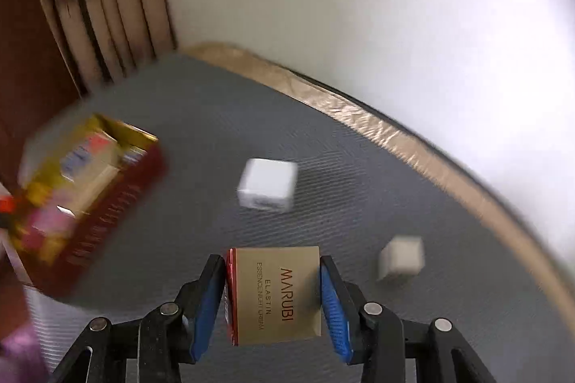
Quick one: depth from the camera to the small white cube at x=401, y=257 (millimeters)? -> 201 millimetres
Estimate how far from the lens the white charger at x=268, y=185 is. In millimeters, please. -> 254 millimetres
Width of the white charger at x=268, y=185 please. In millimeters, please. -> 59 millimetres
